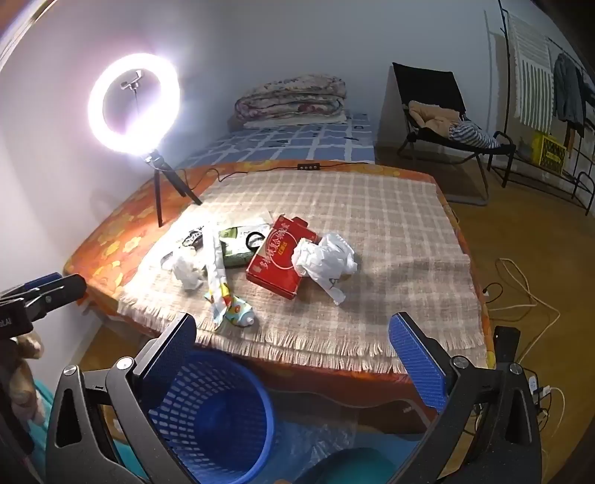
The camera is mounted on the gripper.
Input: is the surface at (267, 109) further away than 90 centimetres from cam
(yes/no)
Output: Yes
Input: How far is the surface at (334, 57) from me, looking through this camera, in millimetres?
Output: 1298 millimetres from the camera.
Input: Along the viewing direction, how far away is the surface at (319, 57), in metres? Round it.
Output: About 1.32 metres.
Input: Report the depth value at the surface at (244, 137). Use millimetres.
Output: About 1219 millimetres from the camera.
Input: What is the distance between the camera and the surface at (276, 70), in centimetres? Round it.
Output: About 144 centimetres from the camera.
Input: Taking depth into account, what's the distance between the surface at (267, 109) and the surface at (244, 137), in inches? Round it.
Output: approx 11 inches
